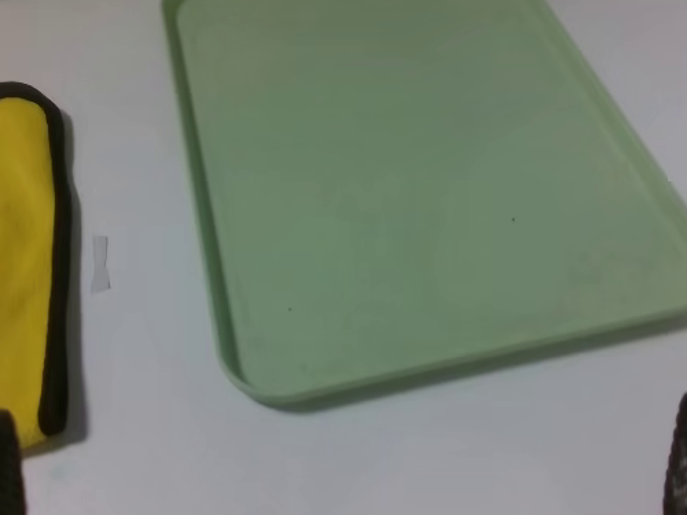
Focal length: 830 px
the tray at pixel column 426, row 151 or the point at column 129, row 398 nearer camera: The point at column 129, row 398.
